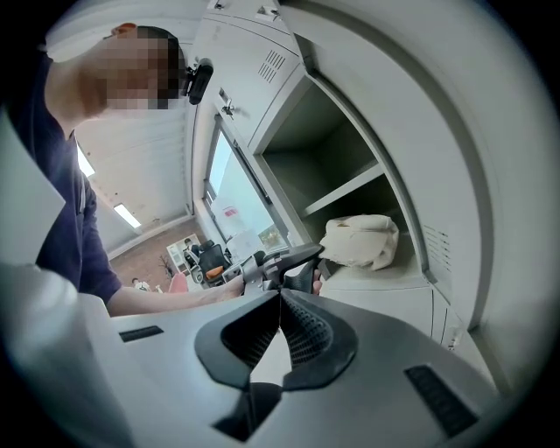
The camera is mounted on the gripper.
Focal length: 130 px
Q: In three-dimensional space, how far apart are the spot at pixel (215, 136) and the spot at pixel (221, 199)?
A: 138 centimeters
Q: How far away does the spot at pixel (215, 136) sit from the point where this was shot?
A: 185 centimeters
Q: In this image, which is closer: the spot at pixel (262, 217) or the spot at pixel (213, 251)?
A: the spot at pixel (262, 217)
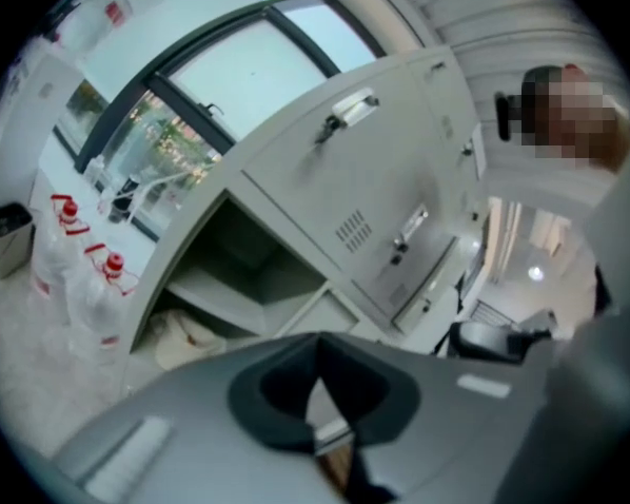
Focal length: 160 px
Q: In three-dimensional space, how far apart are the spot at pixel (354, 252) and the spot at pixel (272, 273)?
A: 32 centimeters
Q: How far away does the spot at pixel (272, 273) sit from the point where this was shot?
A: 54 centimeters
Q: In this image, which is closer: the spot at pixel (354, 252) or the spot at pixel (298, 179)?
A: the spot at pixel (298, 179)
